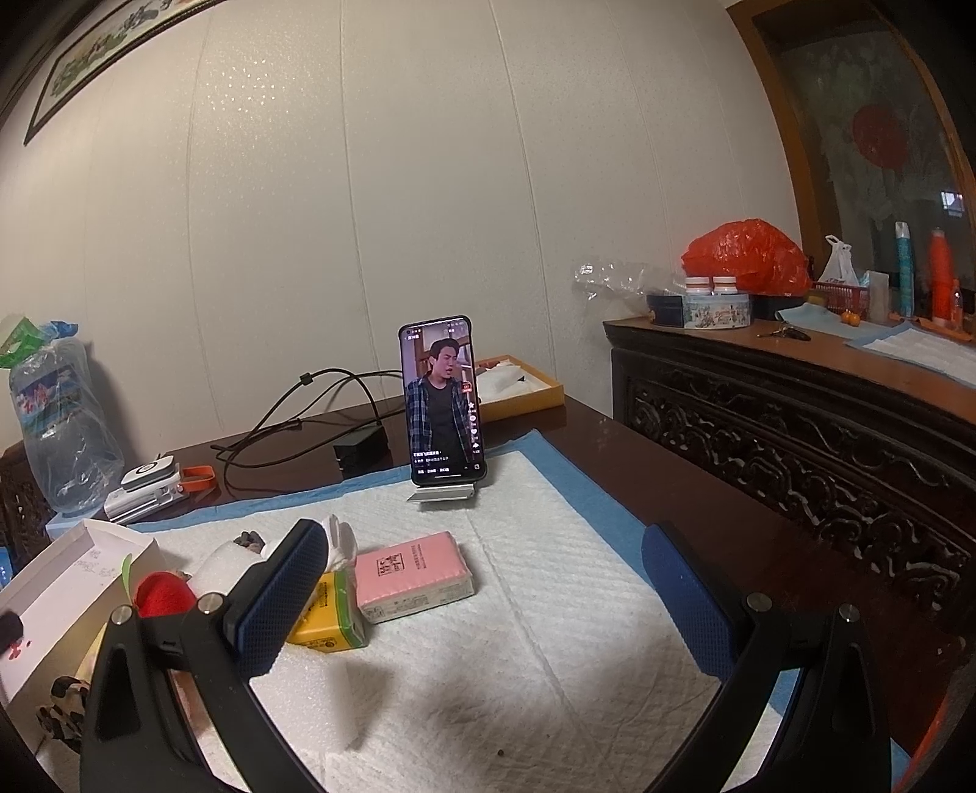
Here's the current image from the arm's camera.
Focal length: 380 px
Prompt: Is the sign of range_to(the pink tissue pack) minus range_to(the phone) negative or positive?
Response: Negative

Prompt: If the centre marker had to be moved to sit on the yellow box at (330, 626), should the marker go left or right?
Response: Left

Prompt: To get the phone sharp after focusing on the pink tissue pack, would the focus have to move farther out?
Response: Yes

